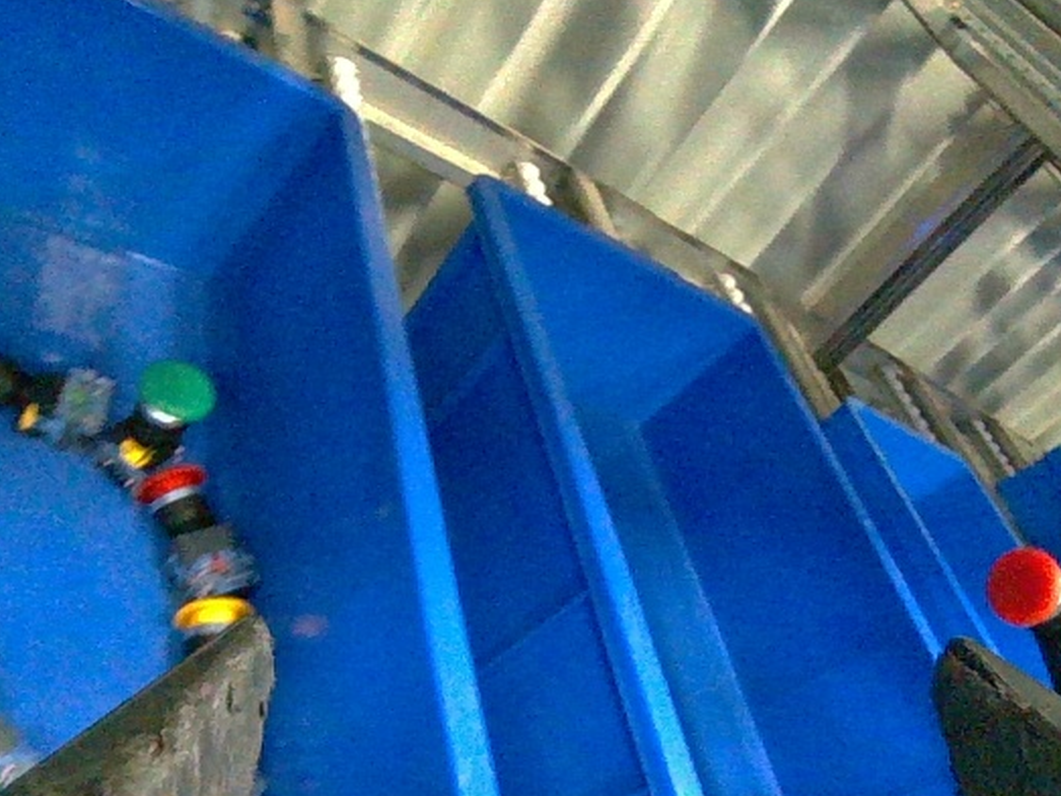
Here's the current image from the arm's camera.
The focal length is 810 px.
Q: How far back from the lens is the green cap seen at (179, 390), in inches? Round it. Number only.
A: 17
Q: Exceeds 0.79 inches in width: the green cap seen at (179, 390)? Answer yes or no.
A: yes
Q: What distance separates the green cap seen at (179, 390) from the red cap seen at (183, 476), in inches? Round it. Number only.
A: 2
